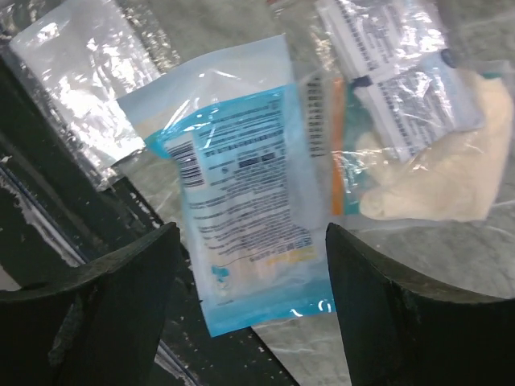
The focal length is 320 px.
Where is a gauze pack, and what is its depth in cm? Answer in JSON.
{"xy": [222, 114], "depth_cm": 17.3}
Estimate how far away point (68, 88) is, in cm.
18.8
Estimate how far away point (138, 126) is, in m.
0.180
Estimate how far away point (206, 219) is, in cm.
18.8
